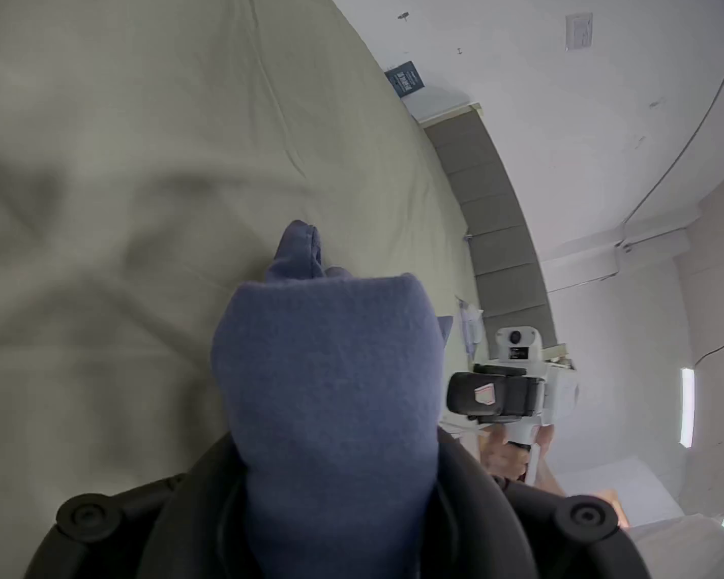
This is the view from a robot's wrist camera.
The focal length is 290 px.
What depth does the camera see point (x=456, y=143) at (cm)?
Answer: 125.5 centimetres, roughly.
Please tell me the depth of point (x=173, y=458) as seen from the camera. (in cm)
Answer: That's 8.8 centimetres.
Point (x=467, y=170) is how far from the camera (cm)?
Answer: That's 119.5 centimetres.
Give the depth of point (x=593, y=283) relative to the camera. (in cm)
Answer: The camera is 240.9 centimetres from point (x=593, y=283).
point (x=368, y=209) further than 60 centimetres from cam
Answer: no
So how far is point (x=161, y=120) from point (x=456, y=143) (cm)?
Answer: Around 142.1 centimetres.
